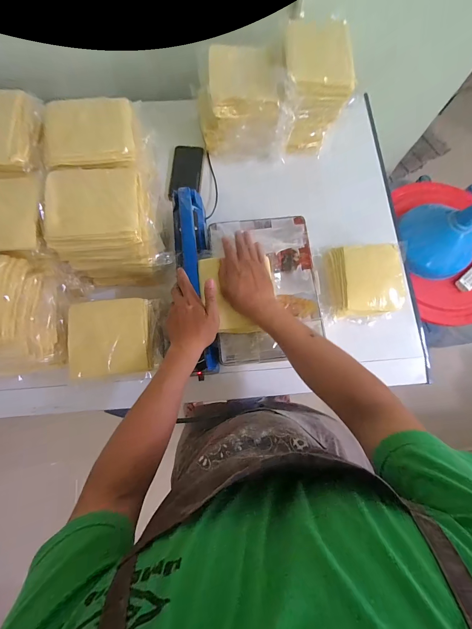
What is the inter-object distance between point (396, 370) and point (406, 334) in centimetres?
9.0

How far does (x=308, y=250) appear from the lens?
55.4 cm

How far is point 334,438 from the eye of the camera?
513 mm

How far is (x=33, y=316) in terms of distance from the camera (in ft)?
1.466

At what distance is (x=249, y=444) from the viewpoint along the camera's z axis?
37.0cm

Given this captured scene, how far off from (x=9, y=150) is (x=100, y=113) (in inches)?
6.81

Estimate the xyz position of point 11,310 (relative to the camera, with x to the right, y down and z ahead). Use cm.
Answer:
(-35.7, -0.7, 41.9)

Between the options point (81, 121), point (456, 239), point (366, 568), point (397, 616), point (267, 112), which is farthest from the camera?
point (456, 239)

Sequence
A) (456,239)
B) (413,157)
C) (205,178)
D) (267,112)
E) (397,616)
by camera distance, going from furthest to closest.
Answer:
(413,157)
(456,239)
(205,178)
(267,112)
(397,616)

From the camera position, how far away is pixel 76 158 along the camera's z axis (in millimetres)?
477

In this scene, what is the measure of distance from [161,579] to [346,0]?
1.428 m

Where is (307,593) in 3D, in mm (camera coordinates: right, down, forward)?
(43, 168, 158)

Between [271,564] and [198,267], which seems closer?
[271,564]

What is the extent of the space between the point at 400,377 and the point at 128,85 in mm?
1167

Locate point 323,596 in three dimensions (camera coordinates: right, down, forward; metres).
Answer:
(0.052, 0.168, 0.156)

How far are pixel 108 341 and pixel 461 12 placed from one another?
4.248 ft

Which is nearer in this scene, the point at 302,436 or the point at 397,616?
the point at 397,616

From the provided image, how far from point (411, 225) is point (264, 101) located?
0.822 m

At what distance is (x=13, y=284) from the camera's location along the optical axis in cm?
42.2

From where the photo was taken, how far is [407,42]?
2.790ft

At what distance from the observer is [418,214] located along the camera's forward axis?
103.0cm

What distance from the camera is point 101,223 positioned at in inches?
16.90

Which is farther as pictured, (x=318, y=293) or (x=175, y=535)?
(x=318, y=293)
